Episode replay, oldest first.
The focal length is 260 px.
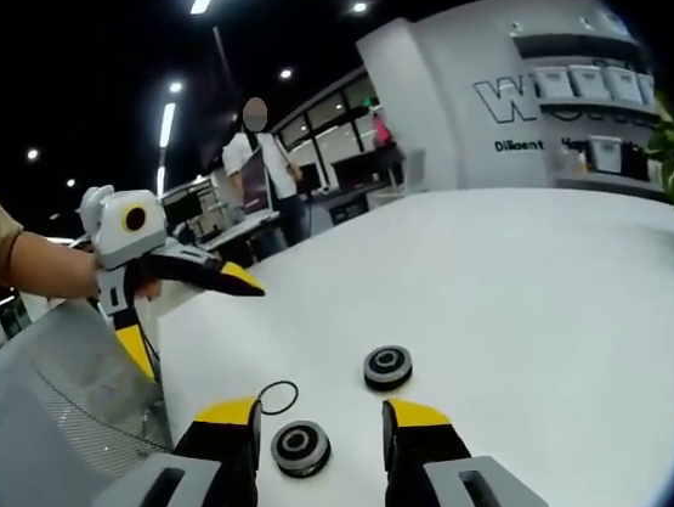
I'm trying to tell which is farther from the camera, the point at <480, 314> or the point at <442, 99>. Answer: point at <442, 99>
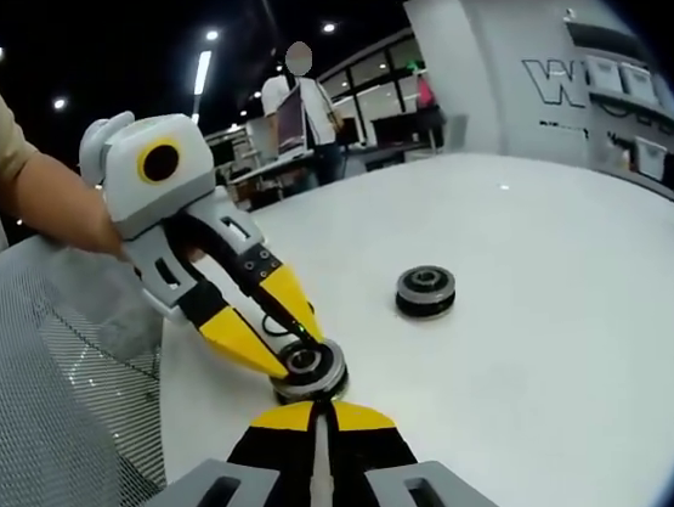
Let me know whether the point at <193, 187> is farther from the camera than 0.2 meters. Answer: Nope
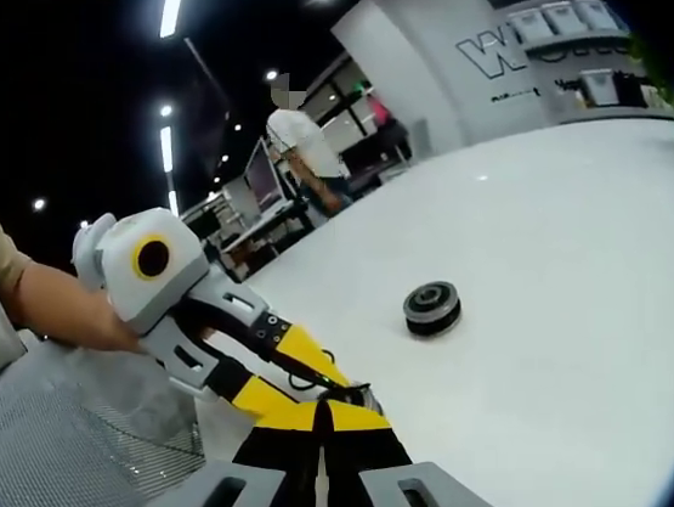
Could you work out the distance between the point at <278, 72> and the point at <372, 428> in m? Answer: 3.594
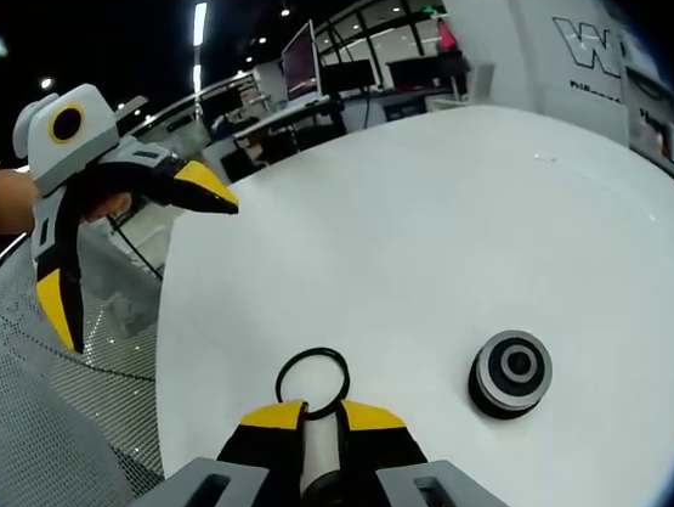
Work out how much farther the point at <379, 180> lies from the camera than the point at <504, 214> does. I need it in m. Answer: 0.119
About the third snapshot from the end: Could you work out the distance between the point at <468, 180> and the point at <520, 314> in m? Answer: 0.440
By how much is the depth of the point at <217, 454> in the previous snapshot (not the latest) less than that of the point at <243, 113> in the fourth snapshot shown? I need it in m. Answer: 3.113
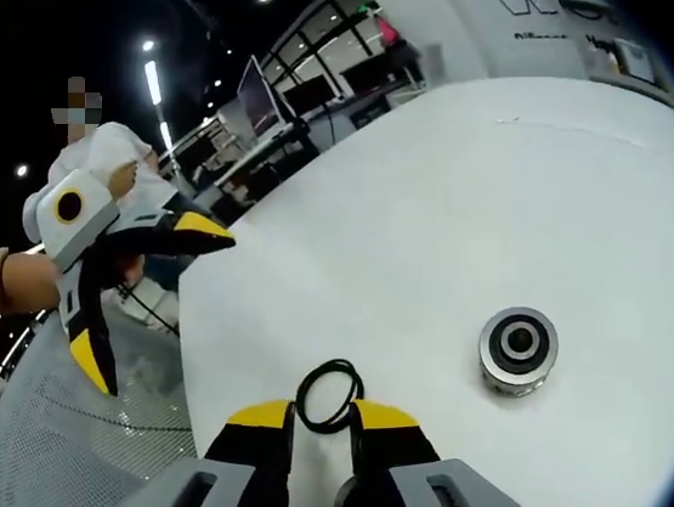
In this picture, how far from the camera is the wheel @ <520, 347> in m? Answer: 0.089
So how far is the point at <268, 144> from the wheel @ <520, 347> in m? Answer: 0.653
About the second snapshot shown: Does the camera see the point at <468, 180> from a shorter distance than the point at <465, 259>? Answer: Nope
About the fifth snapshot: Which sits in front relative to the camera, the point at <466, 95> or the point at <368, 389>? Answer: point at <368, 389>
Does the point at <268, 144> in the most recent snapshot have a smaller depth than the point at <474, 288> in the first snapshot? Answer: Nope
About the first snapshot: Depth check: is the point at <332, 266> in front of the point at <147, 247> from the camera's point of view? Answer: Nope
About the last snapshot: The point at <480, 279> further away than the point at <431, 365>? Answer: Yep
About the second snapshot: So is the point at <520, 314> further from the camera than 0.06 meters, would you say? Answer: Yep
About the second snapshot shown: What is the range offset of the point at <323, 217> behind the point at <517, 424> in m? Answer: 0.361
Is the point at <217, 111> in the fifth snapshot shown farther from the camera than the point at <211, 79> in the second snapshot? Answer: Yep
